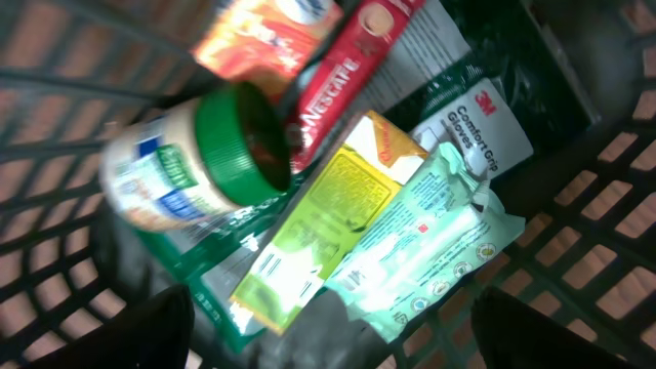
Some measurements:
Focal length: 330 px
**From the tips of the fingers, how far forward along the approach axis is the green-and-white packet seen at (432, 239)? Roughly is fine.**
0.11 m

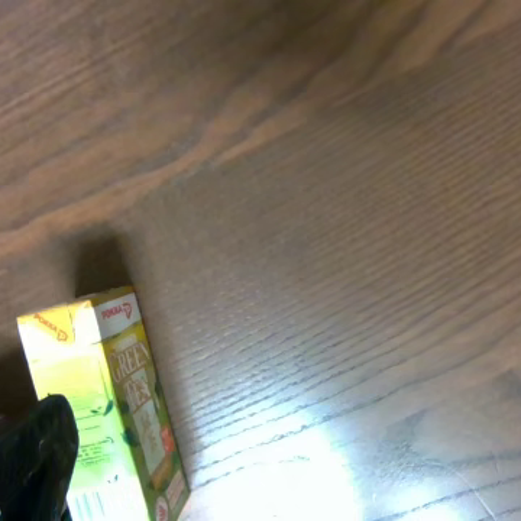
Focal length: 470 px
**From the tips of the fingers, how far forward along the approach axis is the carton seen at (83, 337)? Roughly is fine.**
0.11 m

